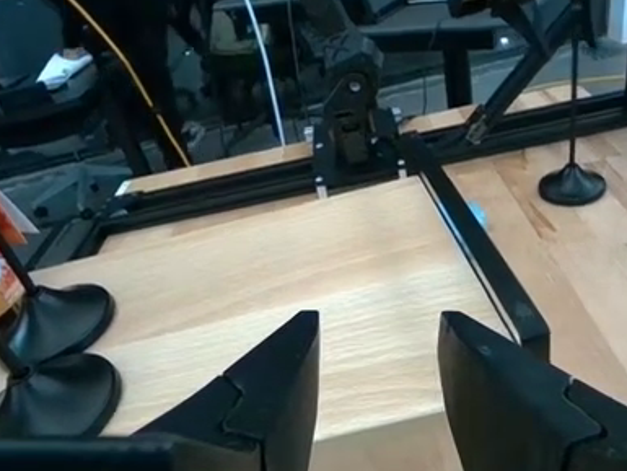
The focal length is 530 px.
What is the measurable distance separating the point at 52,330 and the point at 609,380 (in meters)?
0.37

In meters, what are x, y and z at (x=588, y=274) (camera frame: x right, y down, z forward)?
(0.251, 0.036, 0.471)

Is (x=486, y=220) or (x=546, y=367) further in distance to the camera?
(x=486, y=220)

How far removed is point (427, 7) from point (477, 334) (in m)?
1.27

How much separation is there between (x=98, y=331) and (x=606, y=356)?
361 mm

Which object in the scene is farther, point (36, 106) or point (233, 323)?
point (36, 106)

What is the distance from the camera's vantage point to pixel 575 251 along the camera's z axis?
19.72 inches

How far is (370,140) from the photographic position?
0.68 metres

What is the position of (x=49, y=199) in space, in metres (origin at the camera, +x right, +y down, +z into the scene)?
(-1.592, -0.216, 3.221)

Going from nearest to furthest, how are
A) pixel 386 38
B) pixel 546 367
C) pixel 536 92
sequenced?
1. pixel 546 367
2. pixel 536 92
3. pixel 386 38

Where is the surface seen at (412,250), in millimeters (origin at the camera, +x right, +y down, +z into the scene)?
(60, 9, 315)

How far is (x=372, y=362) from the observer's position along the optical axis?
0.24m

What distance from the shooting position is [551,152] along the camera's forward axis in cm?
66.3

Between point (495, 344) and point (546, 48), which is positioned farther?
point (546, 48)

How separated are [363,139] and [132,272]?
39.5cm

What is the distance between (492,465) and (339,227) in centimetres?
27.8

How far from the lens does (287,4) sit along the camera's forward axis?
129.2cm

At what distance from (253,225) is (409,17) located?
98.7cm

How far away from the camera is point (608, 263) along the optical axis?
47.7 centimetres

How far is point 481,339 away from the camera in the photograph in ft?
0.29

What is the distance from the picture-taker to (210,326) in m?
0.29

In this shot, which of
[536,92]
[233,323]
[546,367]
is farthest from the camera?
[536,92]

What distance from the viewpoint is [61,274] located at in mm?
383
